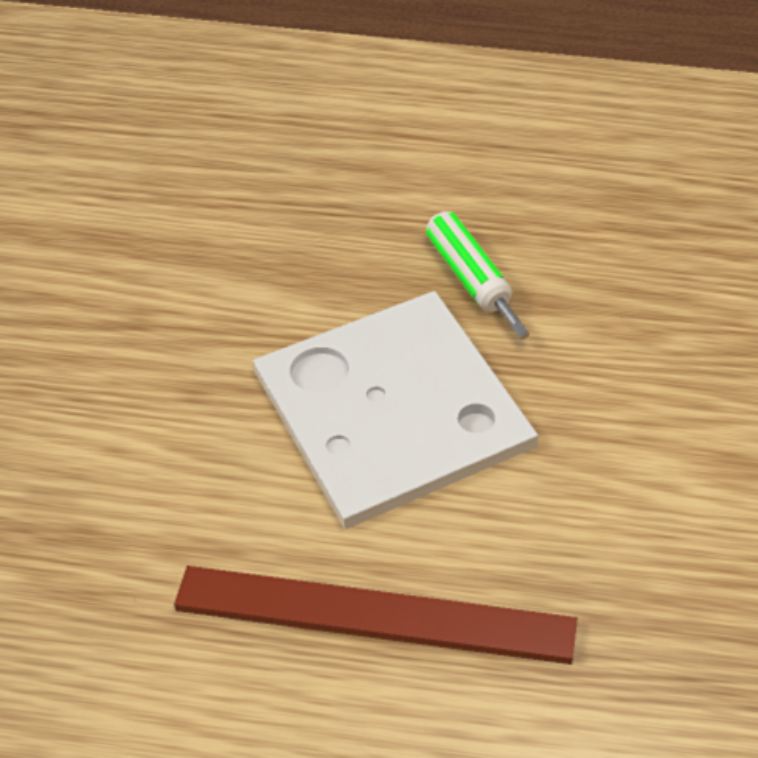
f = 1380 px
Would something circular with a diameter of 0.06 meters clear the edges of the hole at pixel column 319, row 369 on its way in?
No
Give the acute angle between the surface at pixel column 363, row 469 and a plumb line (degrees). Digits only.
90
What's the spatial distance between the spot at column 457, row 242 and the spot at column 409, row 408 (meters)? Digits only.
0.13
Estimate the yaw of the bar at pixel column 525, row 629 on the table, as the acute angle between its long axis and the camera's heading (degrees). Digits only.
75
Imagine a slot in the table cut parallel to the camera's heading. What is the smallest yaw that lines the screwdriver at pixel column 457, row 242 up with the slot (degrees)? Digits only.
23
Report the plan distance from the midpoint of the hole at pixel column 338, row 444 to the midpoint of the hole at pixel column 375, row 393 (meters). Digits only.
0.04
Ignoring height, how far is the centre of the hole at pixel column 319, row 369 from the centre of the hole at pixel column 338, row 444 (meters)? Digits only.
0.06
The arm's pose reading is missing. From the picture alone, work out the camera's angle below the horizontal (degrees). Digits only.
50
